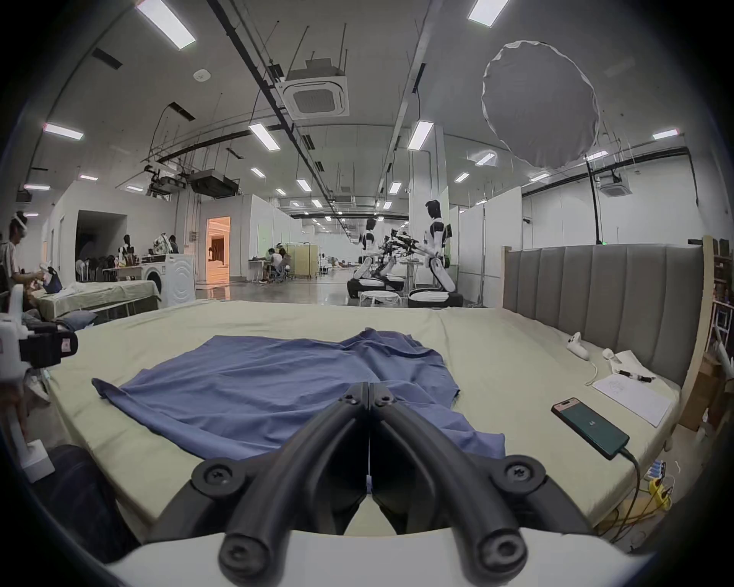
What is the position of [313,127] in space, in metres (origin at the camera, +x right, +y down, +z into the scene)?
(-1.747, -5.474, 5.667)

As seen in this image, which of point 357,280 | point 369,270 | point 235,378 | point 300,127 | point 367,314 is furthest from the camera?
point 300,127

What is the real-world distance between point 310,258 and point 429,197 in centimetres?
464.8

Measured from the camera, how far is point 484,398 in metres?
0.333

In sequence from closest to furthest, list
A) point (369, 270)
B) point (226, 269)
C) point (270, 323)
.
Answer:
point (270, 323) < point (369, 270) < point (226, 269)

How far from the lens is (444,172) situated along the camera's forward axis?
578.7 centimetres

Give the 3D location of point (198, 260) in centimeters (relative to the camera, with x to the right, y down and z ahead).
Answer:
(-621.5, -125.0, 643.4)

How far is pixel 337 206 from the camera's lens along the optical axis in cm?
865.2

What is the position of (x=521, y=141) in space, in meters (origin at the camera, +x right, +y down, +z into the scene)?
(0.967, -0.954, 0.909)

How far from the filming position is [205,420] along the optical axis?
0.220 metres

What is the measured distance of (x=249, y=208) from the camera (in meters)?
6.499

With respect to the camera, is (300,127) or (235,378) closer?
(235,378)

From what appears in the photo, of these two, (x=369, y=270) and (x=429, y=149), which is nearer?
(x=369, y=270)

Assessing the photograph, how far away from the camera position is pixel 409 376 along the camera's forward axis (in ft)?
1.352

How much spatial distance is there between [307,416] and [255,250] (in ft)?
26.289

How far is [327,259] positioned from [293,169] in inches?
155.67

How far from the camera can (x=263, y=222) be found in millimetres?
7332

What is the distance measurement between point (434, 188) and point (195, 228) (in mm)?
8335

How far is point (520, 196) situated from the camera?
7.011 ft

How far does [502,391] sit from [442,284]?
2543 mm

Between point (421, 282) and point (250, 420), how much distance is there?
580.6 cm

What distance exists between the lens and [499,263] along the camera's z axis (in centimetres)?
281.8

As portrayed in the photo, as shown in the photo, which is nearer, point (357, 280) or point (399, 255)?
point (357, 280)
